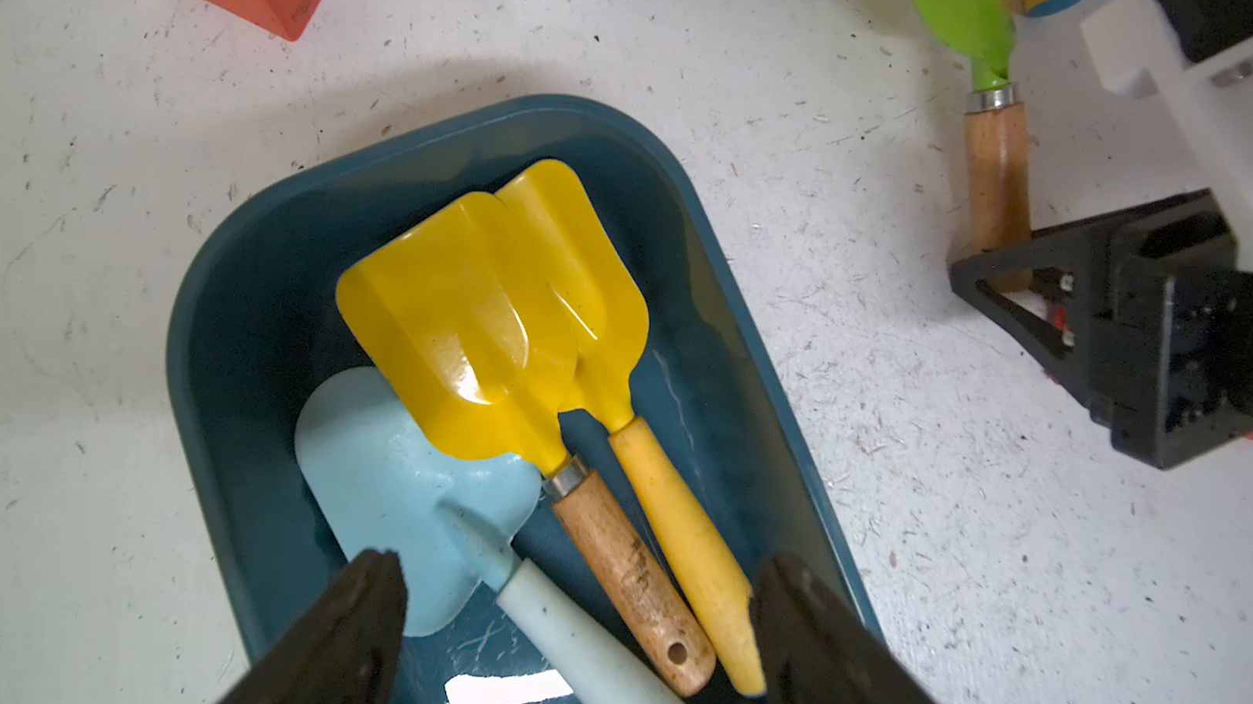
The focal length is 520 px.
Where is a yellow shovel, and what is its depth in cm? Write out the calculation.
Pixel: (450, 308)
Endpoints: (406, 232), (696, 691)
Apparent span = √((696 - 406)² + (691 - 232)²) = 543 px
Physical span ≈ 18.7 cm
Depth = focal length · physical span / apparent span = 520 · 18.7 / 543 = 17.9 cm
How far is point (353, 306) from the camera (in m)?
0.182
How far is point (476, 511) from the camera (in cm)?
20.0
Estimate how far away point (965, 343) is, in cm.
25.5
